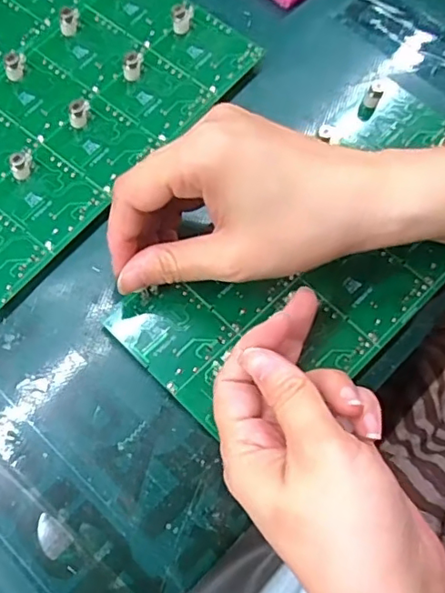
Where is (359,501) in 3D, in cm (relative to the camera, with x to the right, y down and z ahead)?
(4.5, 6.9, 17.8)

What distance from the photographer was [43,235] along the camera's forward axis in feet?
0.911

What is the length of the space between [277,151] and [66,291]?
12.4cm

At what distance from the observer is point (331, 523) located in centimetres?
17.7

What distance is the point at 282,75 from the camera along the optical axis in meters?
0.356

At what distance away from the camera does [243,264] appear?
0.785 feet

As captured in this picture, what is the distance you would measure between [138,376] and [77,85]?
17.9 cm

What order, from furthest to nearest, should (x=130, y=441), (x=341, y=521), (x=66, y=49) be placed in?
(x=66, y=49)
(x=130, y=441)
(x=341, y=521)

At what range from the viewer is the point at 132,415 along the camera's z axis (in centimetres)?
25.4

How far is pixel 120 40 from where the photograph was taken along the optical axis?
13.35 inches

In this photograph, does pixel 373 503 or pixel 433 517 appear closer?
pixel 373 503

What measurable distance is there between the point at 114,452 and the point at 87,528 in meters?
0.037

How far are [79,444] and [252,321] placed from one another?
106 mm

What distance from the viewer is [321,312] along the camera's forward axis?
284 mm

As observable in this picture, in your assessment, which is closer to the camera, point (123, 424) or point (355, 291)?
point (123, 424)

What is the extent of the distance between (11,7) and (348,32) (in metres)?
0.213

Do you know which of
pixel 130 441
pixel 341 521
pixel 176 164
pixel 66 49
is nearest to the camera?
pixel 341 521

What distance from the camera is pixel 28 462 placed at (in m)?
0.235

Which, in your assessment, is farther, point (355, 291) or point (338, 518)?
point (355, 291)

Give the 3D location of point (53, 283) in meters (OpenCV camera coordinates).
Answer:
(-0.090, -0.006, 0.274)

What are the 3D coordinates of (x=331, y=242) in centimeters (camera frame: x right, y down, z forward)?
(4.4, -2.1, 23.7)

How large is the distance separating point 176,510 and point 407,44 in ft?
1.054

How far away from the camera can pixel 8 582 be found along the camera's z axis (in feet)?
0.697
